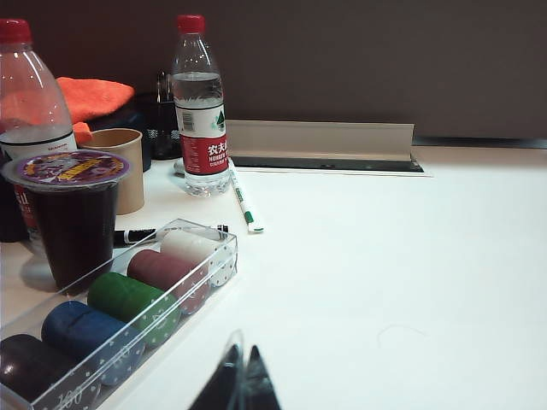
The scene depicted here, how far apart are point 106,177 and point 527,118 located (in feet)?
2.373

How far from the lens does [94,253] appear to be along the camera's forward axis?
0.344 meters

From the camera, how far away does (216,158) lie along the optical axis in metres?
0.531

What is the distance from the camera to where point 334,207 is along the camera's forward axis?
0.523 meters

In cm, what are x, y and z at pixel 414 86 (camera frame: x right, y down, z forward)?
(23.7, -21.3, 69.4)

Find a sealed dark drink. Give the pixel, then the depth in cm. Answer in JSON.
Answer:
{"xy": [73, 214], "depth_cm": 31.9}

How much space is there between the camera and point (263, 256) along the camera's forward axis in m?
0.418

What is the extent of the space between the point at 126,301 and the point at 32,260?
18.3 cm

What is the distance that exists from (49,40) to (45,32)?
15mm

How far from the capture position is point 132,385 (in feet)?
0.897

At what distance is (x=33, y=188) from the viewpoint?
302 millimetres

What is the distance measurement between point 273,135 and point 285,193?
189 millimetres

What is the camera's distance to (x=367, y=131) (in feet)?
2.301

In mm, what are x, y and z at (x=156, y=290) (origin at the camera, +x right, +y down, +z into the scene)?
(-99, 68, 311)

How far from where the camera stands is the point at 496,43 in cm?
65.2

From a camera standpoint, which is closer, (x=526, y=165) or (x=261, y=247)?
(x=261, y=247)

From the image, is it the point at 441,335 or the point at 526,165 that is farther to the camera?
the point at 526,165

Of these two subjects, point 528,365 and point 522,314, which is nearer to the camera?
point 528,365

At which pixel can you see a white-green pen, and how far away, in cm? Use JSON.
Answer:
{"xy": [244, 196], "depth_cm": 54.1}
